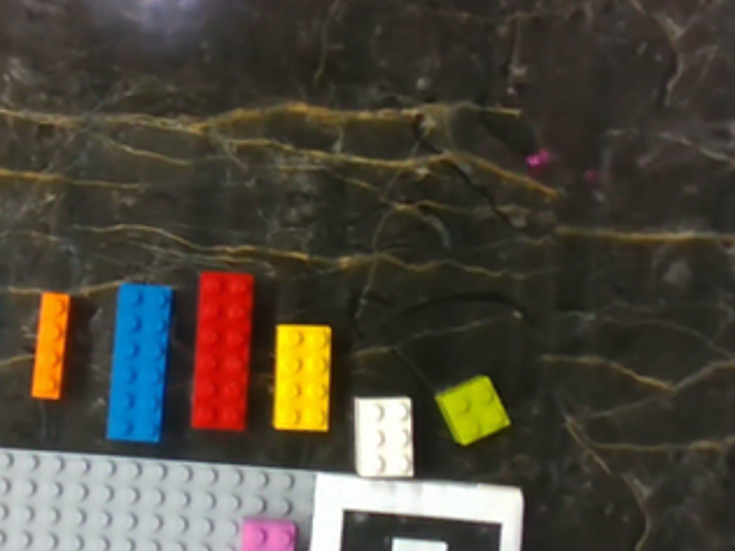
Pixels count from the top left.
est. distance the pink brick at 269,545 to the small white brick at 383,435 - 5 centimeters
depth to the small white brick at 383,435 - 33 centimeters
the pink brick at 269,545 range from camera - 32 centimeters
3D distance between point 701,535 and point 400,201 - 14 centimeters
